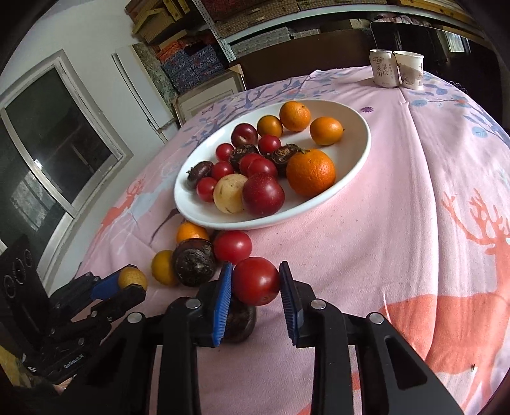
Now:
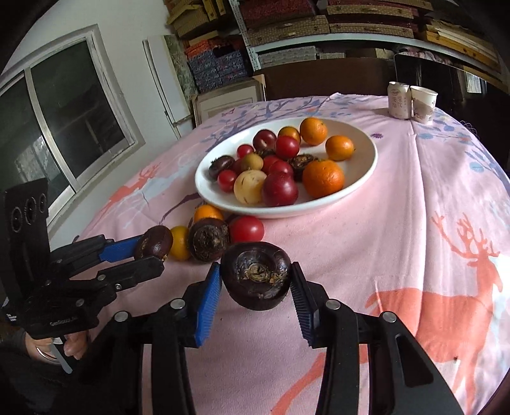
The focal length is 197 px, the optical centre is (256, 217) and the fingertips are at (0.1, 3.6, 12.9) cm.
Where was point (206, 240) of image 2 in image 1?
[188, 266]
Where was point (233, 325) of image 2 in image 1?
[233, 356]
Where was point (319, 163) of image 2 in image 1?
[303, 156]
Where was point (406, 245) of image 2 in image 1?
[416, 241]
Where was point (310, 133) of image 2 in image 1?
[291, 119]
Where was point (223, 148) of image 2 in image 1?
[199, 153]
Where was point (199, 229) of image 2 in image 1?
[180, 255]
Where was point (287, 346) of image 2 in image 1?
[290, 374]
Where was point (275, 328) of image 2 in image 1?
[276, 355]
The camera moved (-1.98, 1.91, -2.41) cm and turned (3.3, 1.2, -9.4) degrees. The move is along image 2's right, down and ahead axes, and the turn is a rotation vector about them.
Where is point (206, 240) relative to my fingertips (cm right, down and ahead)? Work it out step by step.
In image 1: (188, 266)
Lens distortion: too large to triangulate
Estimated depth ≈ 17.1 cm
Right of the camera ≈ -4.5 cm
Down from the camera ≈ 2.0 cm
From the fingertips = (right, down, depth) - fingertips = (-4.5, 2.0, 17.1) - (0.1, 3.6, 12.9) = (-4.6, -1.6, 4.2) cm
Between the fingers? no
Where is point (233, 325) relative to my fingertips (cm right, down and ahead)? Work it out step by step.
In image 1: (233, 356)
Lens distortion: too large to triangulate
Estimated depth ≈ 13.6 cm
Right of the camera ≈ -1.8 cm
Down from the camera ≈ 8.3 cm
From the fingertips = (right, down, depth) - fingertips = (-1.8, 8.3, 13.6) - (0.1, 3.6, 12.9) = (-1.9, 4.7, 0.7) cm
Between the fingers? no
